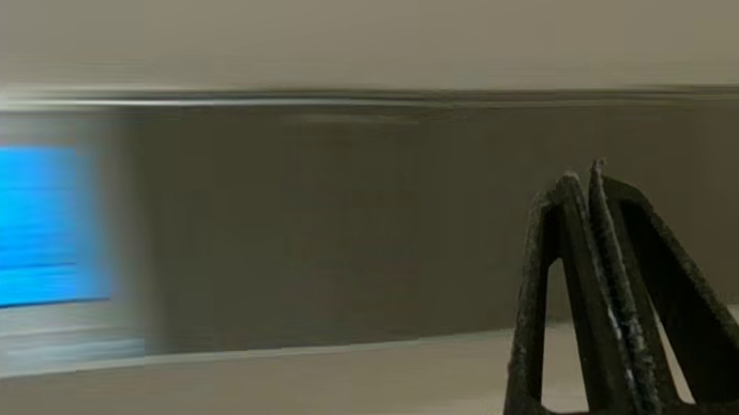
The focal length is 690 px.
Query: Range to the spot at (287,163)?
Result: Around 21.4 centimeters.
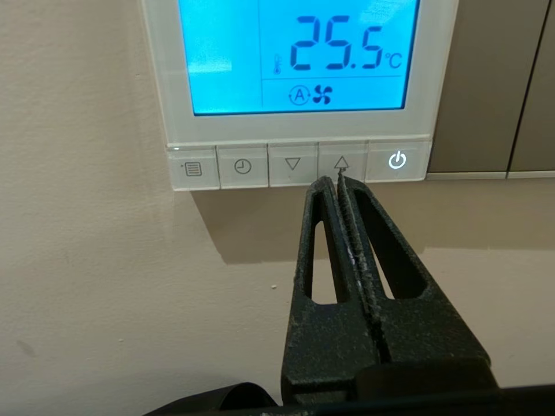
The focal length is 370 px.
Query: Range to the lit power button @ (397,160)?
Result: Around 12.2 centimeters.
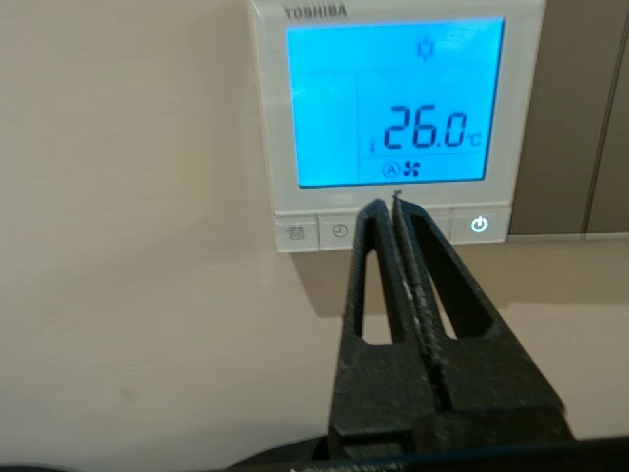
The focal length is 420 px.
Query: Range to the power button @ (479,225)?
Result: Around 15.1 centimeters.
